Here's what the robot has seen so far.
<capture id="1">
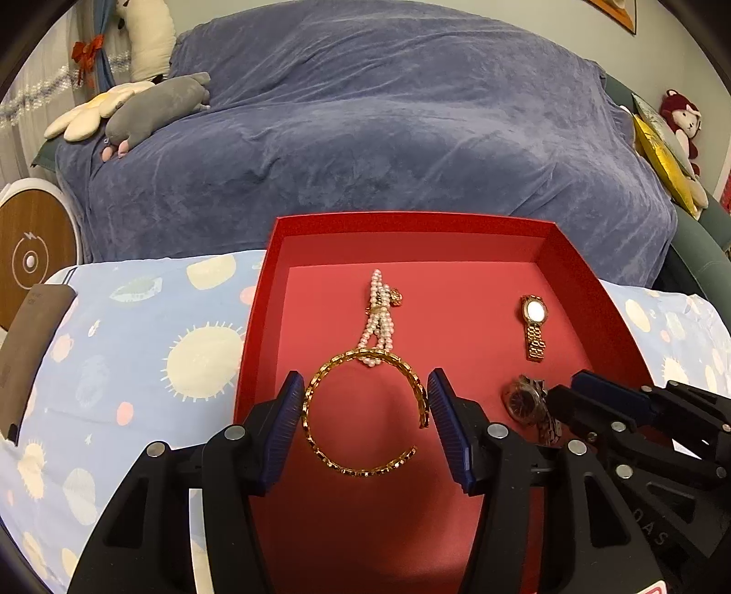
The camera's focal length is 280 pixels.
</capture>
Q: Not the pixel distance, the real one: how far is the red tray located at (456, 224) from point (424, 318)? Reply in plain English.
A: Point (424, 318) lies at a distance from the red tray located at (456, 224) of about 79 mm.
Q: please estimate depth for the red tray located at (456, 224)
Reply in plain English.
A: The depth of the red tray located at (456, 224) is 208 mm.
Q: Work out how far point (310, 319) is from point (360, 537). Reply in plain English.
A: Point (310, 319) and point (360, 537) sit about 141 mm from each other.
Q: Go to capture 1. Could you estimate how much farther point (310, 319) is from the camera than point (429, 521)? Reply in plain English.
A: The distance from the camera to point (310, 319) exceeds that to point (429, 521) by 80 mm.
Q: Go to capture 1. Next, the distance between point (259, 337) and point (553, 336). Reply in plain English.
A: distance from point (259, 337) to point (553, 336) is roughly 209 mm
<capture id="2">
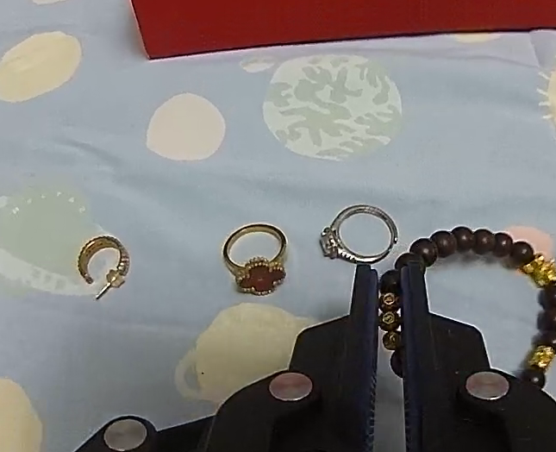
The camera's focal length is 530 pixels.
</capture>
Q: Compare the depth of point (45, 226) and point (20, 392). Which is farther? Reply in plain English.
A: Comparing how far point (45, 226) and point (20, 392) are from the camera, the farther is point (45, 226).
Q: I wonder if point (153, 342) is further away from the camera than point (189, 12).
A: no
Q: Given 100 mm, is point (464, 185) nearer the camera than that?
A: no
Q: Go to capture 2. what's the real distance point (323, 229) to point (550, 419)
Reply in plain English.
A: From point (323, 229) to point (550, 419) it is 109 mm.
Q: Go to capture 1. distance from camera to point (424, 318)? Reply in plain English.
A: Relative to the camera, point (424, 318) sits at a depth of 197 mm.
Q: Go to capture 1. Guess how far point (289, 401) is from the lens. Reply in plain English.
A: The camera sees point (289, 401) at a depth of 99 mm.
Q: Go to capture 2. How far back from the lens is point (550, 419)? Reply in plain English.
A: The picture puts point (550, 419) at a depth of 69 mm.
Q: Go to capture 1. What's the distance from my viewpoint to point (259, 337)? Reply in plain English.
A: The z-distance from the camera to point (259, 337) is 143 mm.
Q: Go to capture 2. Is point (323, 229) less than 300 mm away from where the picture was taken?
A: yes
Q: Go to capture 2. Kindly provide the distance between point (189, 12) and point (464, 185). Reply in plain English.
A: In the real scene, point (189, 12) and point (464, 185) are separated by 122 mm, point to point.
